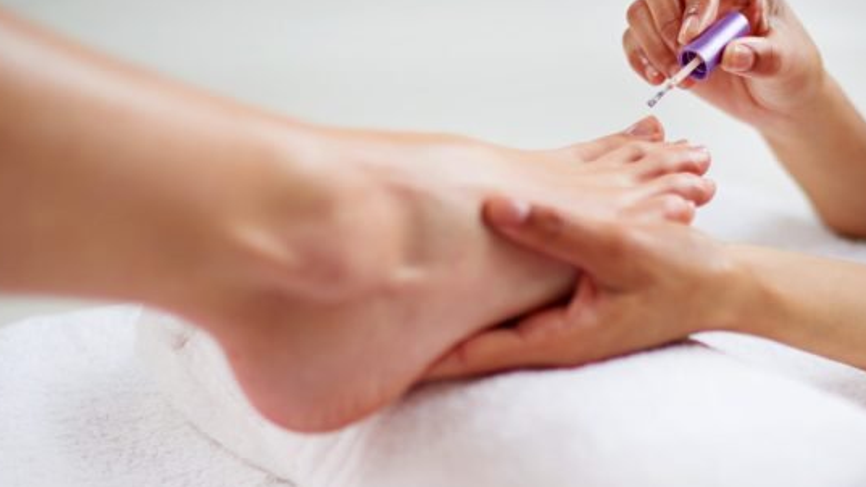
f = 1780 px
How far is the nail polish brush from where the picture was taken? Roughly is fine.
867 mm
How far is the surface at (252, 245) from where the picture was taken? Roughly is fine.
620 mm
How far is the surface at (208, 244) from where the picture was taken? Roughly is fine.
613 mm
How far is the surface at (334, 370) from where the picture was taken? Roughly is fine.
657 mm
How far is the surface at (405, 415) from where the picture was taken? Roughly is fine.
677 mm
